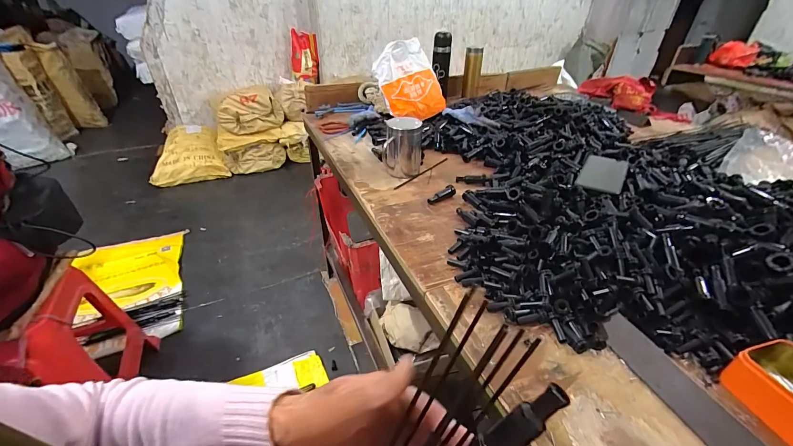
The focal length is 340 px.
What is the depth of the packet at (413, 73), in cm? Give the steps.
Endpoints: (390, 42), (424, 120)
Real size ≈ 26.3 cm
Size in pixels = √((424 − 390)² + (120 − 42)²) = 85 px
Depth = focal length × real size / size in pixels = 340 × 26.3 / 85 = 105.2 cm
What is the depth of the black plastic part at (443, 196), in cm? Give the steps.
Endpoints: (428, 204), (454, 187)
Real size ≈ 6.5 cm
Size in pixels = √((454 − 428)² + (204 − 187)²) = 31 px
Depth = focal length × real size / size in pixels = 340 × 6.5 / 31 = 71.3 cm
